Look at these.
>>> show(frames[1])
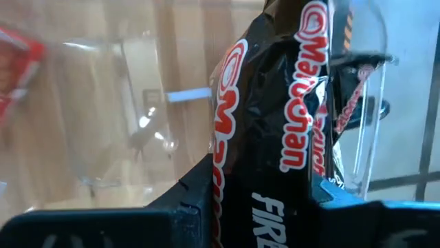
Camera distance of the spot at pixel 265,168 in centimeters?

6.2 centimetres

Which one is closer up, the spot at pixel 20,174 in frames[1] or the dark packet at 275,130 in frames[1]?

The dark packet at 275,130 in frames[1]

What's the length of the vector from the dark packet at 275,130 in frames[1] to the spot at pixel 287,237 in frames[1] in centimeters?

3.0 centimetres

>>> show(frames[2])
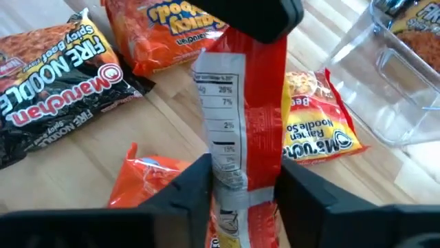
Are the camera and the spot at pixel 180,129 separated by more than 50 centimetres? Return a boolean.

False

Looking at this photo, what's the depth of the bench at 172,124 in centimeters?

24.3 centimetres

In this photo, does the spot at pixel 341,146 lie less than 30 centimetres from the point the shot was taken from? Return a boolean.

True

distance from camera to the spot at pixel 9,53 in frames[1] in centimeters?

17.3 centimetres

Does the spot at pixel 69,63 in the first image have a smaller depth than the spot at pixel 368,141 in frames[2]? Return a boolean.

True

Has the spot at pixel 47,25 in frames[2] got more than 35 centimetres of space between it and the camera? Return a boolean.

False

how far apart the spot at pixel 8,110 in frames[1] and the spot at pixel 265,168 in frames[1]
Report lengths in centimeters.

24.8 centimetres

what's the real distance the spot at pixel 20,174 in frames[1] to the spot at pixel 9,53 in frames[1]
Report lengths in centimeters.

11.5 centimetres

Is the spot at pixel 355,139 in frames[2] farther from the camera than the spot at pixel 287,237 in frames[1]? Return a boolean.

True

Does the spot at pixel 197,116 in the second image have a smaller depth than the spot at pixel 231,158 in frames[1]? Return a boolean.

False

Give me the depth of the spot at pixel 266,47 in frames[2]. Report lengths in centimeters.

7.0 centimetres

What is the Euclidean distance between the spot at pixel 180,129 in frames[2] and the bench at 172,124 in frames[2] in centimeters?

1.1 centimetres

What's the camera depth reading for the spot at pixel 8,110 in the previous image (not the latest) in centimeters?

19.8 centimetres

